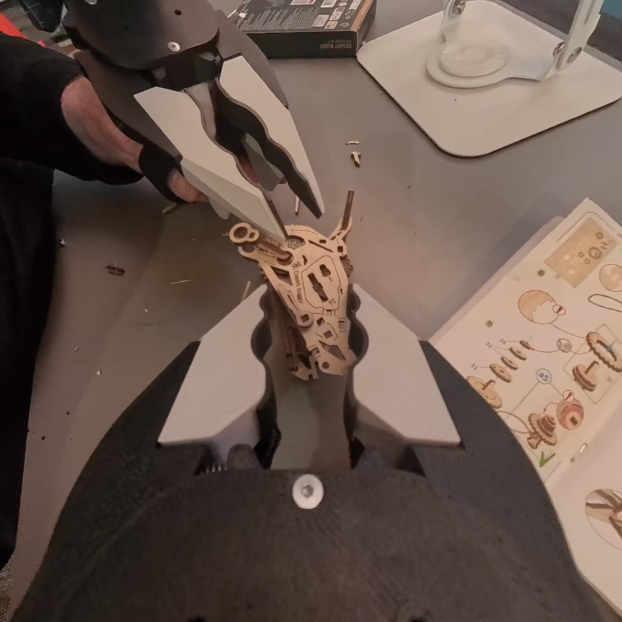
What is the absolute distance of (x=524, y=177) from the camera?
8.17 inches

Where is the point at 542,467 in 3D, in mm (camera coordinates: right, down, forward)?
(116, 78, 131)

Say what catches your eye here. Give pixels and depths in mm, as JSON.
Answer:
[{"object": "dark box", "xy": [313, 34], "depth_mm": 303}, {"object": "model", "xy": [313, 286], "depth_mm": 149}]

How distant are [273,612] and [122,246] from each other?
0.297m

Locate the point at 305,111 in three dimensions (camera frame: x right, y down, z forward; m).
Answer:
(-0.006, -0.220, 0.287)

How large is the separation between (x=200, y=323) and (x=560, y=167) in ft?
1.012

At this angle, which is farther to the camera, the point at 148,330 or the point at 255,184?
the point at 148,330

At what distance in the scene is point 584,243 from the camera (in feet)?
0.503

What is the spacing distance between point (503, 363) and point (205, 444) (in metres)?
0.151

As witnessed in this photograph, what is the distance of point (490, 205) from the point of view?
203 millimetres

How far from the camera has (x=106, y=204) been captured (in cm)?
28.0

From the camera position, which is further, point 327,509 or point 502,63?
point 502,63

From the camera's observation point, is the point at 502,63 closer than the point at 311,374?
No

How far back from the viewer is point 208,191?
144 millimetres

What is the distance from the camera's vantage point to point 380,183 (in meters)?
0.230

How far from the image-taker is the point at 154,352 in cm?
20.1

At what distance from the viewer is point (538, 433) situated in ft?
0.434

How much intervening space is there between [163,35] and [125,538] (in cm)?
21.4
